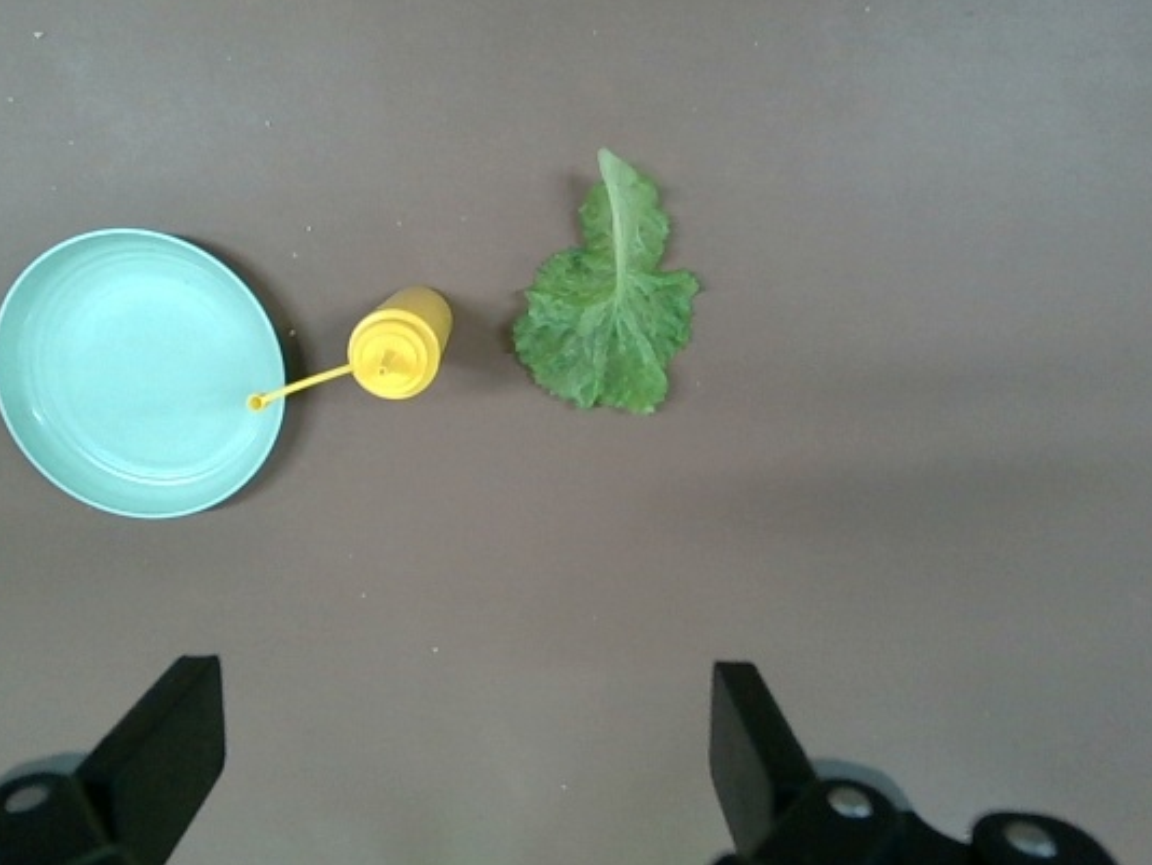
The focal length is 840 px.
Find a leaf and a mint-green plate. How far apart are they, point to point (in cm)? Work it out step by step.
Leaf: at (602, 328), depth ≈ 55.1 cm
Mint-green plate: at (132, 346), depth ≈ 57.2 cm
Offset across the image ≈ 32.1 cm
Depth offset = 57.2 - 55.1 = 2.1 cm
Total distance = √(offset across the image² + depth offset²) = √(32.1² + 2.1²) = 32.2 cm
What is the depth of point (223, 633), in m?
0.621
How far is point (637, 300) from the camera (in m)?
0.549
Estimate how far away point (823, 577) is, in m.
0.604
